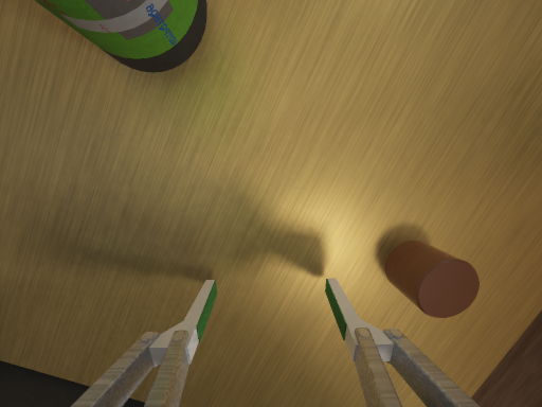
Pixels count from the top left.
**Estimate the gripper-frame move that brings the fingertips to the cylinder at pixel column 432, row 279. (Unit: m)**
right by 0.10 m, up by 0.02 m, back by 0.02 m

**Estimate the camera's range to the point at column 416, row 245. (Unit: m)**
0.13 m

**Report fingertip-to-point at column 92, row 125 range. (Unit: m)**
0.15 m

**What two moves in the plane at right angles to the fingers would put the TCP in line with the point at column 30, row 158 in m?**
left by 0.15 m, up by 0.09 m

**alignment move for the point at column 416, row 245 in m?**
right by 0.10 m, up by 0.03 m

